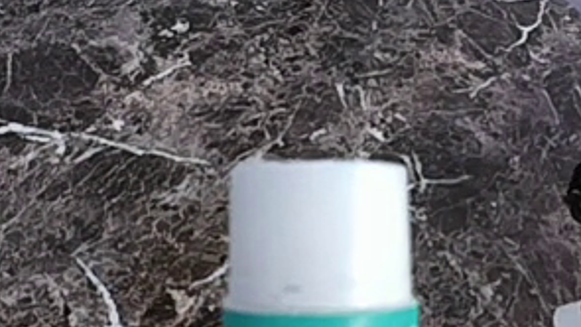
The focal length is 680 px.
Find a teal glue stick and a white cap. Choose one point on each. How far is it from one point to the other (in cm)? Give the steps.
Teal glue stick: pixel (320, 320), depth ≈ 7.1 cm
White cap: pixel (320, 229), depth ≈ 7.3 cm
Gap in the image plane ≈ 1.0 cm
Depth gap = 7.3 - 7.1 = 0.2 cm
Total distance = √(gap in the image plane² + depth gap²) = √(1.0² + 0.2²) = 1.0 cm
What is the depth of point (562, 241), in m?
0.48
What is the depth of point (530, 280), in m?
0.45
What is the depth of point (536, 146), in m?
0.54
